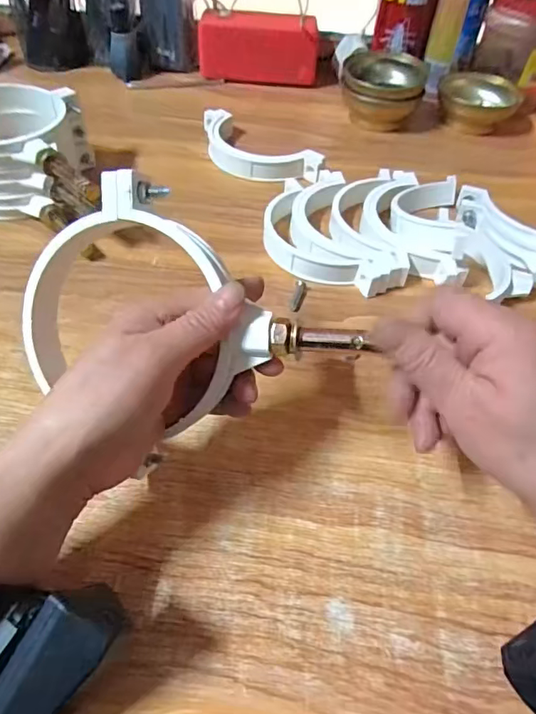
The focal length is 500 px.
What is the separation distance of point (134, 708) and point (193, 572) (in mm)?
62

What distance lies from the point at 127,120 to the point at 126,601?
53.2 centimetres

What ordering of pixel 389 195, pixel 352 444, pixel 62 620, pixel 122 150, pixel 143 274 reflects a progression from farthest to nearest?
pixel 122 150 → pixel 389 195 → pixel 143 274 → pixel 352 444 → pixel 62 620

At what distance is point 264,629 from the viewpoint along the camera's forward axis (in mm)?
241

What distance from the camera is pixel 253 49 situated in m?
0.65

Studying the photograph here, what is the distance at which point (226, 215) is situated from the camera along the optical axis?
1.551 ft

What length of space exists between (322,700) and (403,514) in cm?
10.2

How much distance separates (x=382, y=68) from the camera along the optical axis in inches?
23.89

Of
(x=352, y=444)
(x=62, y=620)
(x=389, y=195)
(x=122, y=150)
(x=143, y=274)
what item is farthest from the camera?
(x=122, y=150)

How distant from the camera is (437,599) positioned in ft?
0.84

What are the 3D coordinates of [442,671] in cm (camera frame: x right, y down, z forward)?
(8.1, 14.6, 23.4)

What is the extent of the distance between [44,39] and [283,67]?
31.3 centimetres

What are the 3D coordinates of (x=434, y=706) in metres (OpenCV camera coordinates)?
(0.074, 0.156, 0.224)

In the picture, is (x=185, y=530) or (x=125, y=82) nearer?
(x=185, y=530)

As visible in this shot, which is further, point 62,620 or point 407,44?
point 407,44

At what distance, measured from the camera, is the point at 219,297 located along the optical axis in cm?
22.9

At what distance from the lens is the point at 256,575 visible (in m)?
0.26

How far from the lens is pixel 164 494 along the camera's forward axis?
285mm

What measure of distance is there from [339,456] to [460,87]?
21.46 inches

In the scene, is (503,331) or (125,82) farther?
(125,82)

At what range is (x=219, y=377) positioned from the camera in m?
0.24

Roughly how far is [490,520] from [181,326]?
0.20 meters

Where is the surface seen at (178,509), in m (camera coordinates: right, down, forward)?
(-0.050, 0.085, 0.279)
